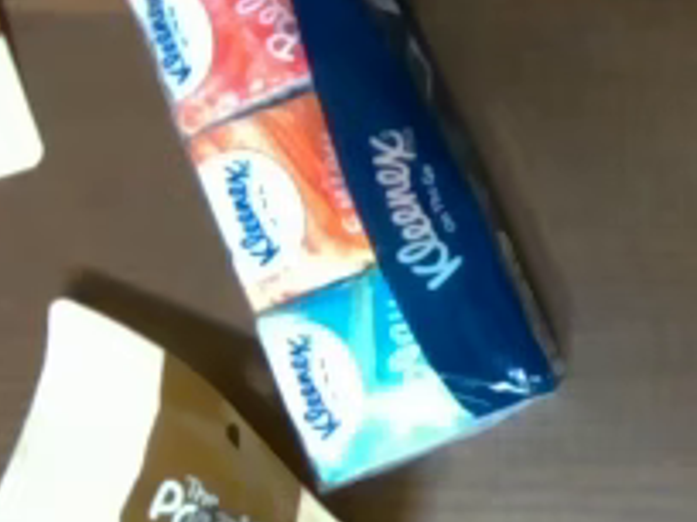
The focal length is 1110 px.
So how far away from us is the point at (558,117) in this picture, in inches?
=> 14.2 in
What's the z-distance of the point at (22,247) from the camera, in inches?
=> 15.5 in
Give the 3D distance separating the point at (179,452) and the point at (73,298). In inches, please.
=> 2.6 in
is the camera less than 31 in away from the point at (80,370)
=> Yep
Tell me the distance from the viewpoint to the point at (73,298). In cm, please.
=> 38.9 cm
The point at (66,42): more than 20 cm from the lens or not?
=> Yep
